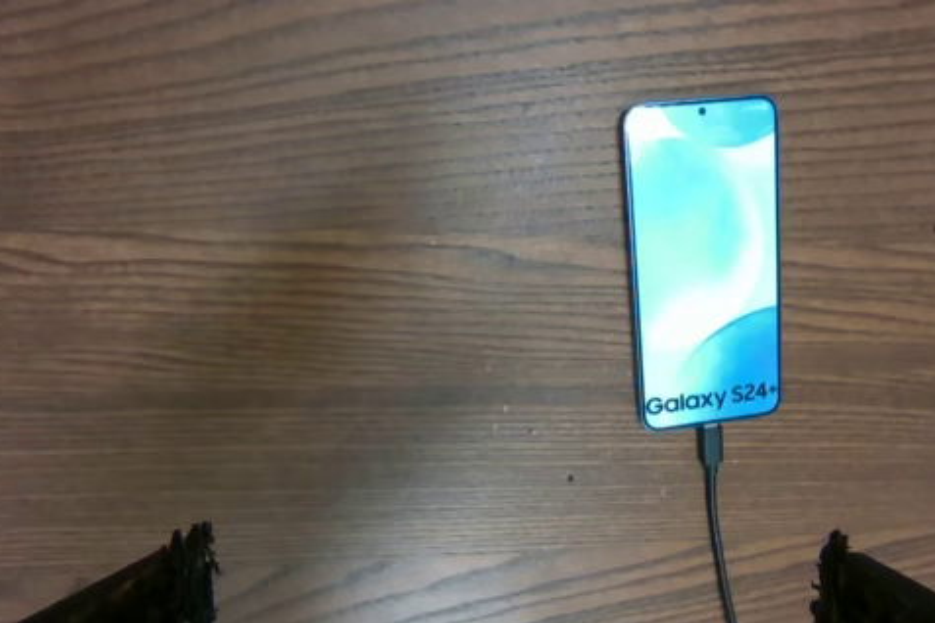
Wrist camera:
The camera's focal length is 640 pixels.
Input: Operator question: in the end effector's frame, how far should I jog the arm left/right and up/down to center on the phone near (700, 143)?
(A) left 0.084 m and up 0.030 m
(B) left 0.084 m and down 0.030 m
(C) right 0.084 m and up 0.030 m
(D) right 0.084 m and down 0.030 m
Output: C
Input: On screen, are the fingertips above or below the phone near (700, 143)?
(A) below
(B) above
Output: A
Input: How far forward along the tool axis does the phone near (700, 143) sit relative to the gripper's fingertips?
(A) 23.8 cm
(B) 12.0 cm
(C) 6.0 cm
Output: A
